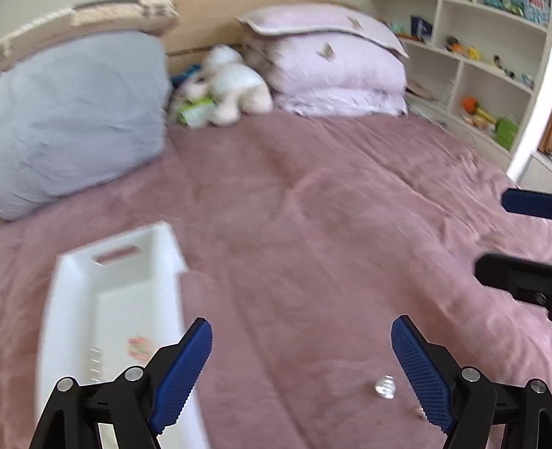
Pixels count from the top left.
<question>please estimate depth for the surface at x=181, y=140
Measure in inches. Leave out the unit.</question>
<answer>29.0</answer>
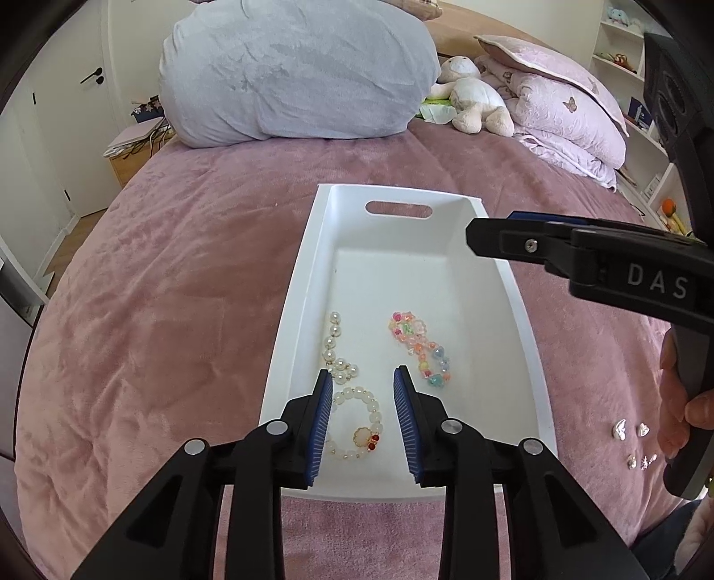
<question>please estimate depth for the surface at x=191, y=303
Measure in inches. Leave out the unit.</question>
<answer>10.5</answer>
